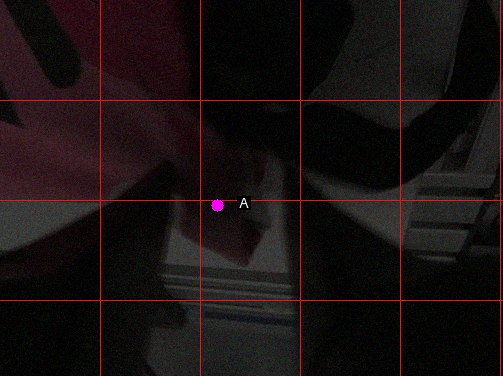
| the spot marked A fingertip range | 1.6 centimetres |
